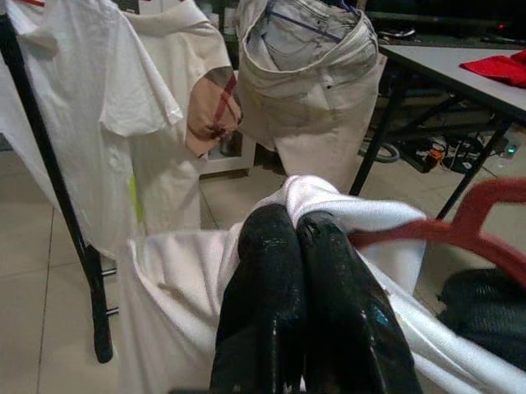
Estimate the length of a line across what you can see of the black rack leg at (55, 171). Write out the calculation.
Physical size: about 73.9 cm
Opposite edges: (7, 15), (112, 351)
Size in pixels = sqrt((112 - 7)^2 + (351 - 15)^2) = 352 px
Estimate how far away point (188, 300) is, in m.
0.128
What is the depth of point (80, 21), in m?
0.493
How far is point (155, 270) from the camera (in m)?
0.143
